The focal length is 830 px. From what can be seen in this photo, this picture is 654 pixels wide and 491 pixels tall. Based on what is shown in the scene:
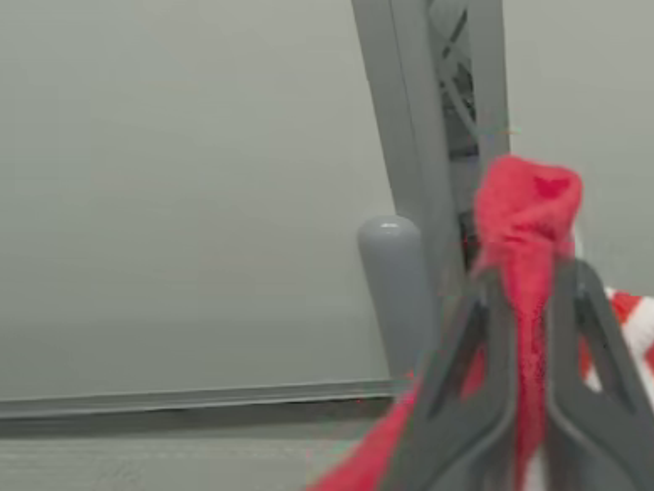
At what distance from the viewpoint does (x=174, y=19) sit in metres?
0.429

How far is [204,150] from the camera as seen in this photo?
1.587ft

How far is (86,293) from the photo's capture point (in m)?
0.584

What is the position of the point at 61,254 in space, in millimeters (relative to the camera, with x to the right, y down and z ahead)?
(-159, 5, 566)

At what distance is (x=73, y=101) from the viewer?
479 mm

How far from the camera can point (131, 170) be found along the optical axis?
505 mm

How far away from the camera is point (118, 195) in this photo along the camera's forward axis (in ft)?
1.710

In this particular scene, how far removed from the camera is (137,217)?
0.530 m

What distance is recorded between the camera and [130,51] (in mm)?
448

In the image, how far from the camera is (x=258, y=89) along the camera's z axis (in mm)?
449
